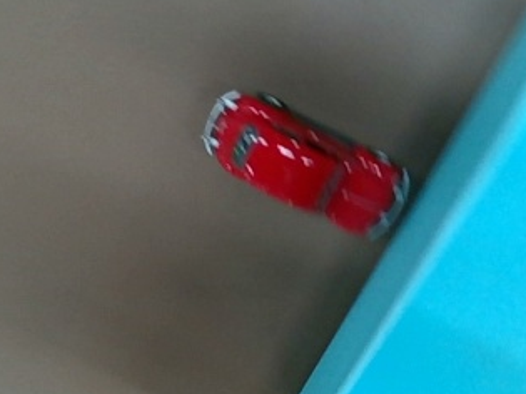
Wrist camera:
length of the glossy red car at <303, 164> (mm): 115
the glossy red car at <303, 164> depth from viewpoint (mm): 338
